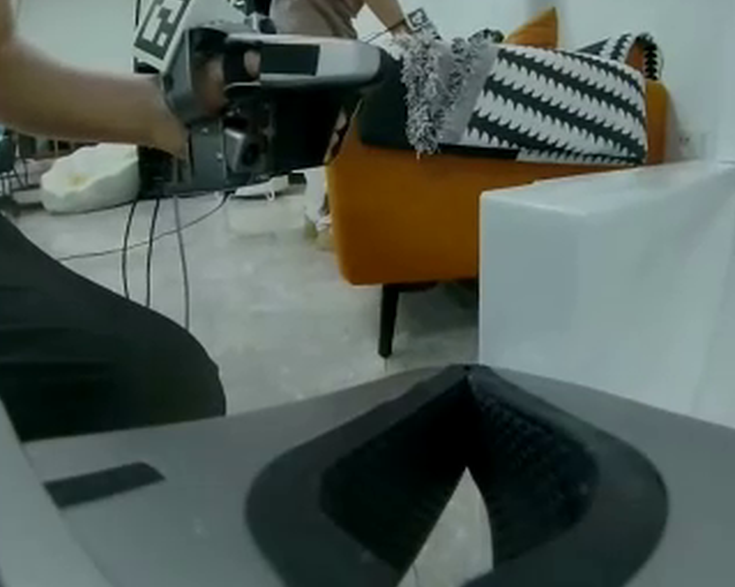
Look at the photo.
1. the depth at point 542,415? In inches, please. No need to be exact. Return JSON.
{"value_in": 3}
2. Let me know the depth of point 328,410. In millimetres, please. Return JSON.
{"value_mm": 96}
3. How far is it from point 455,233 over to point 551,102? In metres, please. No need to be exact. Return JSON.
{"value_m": 0.27}
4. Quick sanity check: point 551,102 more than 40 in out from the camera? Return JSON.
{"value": false}
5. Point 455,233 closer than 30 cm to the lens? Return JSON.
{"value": false}
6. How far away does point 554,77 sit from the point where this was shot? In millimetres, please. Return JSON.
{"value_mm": 421}
